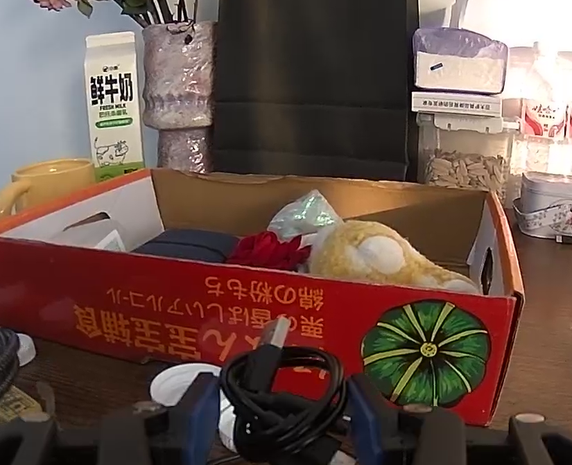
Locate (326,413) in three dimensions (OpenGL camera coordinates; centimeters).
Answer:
(1.0, -4.5, -12.3)

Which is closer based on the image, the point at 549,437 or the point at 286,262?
the point at 549,437

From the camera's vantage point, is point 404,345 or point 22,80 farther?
point 22,80

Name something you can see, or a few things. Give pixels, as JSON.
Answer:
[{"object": "red cardboard box", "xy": [254, 324]}]

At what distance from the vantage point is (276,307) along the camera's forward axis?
24.0cm

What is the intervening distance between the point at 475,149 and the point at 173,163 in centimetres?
40.7

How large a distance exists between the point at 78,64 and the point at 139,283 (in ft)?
2.520

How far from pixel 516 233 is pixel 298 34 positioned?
0.351 meters

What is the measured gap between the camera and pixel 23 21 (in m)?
0.901

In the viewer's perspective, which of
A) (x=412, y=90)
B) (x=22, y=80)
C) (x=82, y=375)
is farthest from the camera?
(x=22, y=80)

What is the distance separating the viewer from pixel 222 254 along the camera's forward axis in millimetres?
352

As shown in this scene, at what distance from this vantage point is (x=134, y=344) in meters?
0.279

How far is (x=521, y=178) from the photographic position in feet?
1.920

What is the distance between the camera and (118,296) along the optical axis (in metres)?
0.270

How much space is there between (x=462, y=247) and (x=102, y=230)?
294mm

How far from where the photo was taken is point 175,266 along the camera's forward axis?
251mm

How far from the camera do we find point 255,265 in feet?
1.018

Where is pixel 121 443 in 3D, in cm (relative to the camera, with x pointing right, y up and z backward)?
(-2.7, -3.4, -7.7)
